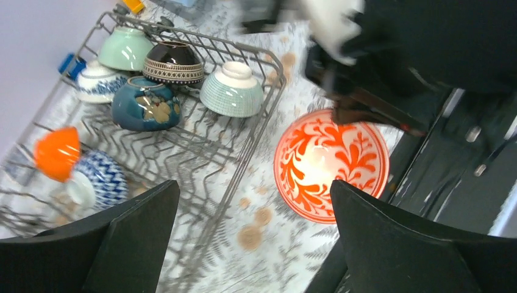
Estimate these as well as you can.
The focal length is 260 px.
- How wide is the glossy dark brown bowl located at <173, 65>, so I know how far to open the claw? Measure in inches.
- Approximately 3.9 in.
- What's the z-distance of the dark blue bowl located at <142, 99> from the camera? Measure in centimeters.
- Close to 42.9 cm.
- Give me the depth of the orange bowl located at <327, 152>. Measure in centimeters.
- 29.9 cm or so.
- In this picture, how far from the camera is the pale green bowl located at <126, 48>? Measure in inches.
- It's roughly 19.5 in from the lens.
